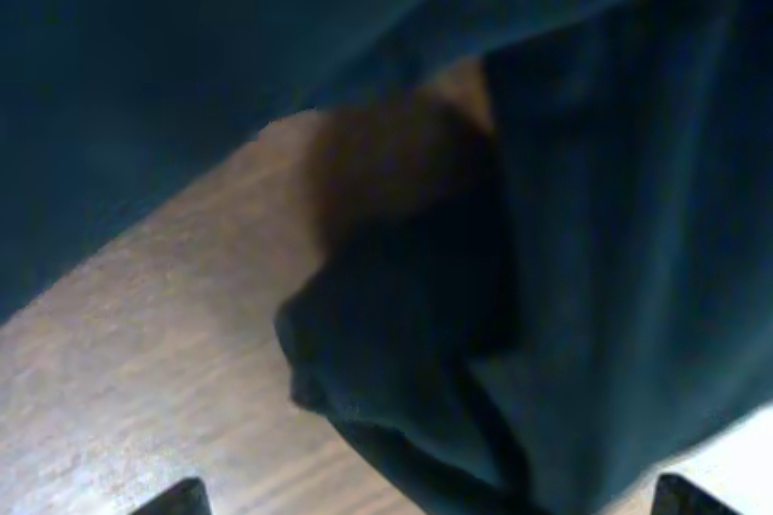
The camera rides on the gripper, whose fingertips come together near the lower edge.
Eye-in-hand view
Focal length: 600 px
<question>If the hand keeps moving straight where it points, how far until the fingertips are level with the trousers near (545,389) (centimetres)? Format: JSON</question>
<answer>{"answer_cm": 2.0}</answer>
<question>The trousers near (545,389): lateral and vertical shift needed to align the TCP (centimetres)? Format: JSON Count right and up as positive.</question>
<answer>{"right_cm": 2.1, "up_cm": 0.9}</answer>
